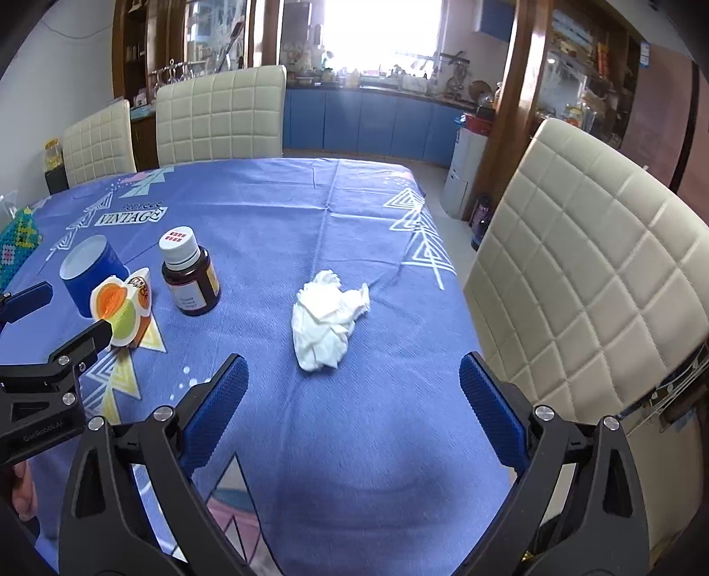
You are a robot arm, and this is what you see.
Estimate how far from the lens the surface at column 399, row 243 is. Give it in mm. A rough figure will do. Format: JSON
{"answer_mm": 302}
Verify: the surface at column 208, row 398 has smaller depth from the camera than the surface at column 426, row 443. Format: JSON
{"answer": true}
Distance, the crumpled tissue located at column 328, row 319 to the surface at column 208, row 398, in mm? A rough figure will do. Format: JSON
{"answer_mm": 106}
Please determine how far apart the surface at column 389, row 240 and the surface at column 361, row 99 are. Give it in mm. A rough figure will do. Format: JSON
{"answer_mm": 2805}
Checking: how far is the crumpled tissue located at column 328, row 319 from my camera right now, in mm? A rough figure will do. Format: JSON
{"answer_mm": 177}
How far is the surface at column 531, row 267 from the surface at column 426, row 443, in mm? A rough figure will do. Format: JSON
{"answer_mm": 327}
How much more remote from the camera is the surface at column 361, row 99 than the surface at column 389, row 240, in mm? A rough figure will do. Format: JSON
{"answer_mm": 2083}
